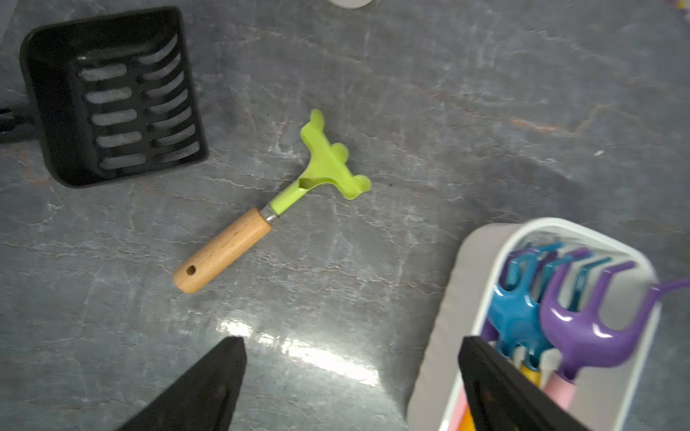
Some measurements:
Between the spot at pixel x=561, y=72 and the spot at pixel x=245, y=81, the one that comes first in depth is the spot at pixel x=245, y=81.
Ranking the spot at pixel x=473, y=290 and the spot at pixel x=394, y=231 by depth, the farther comes out as the spot at pixel x=394, y=231.
The photo places the spot at pixel x=212, y=155 at a depth of 0.204 metres.
In this image, the spot at pixel x=172, y=212 is behind the spot at pixel x=470, y=397 by roughly 0.118 metres.
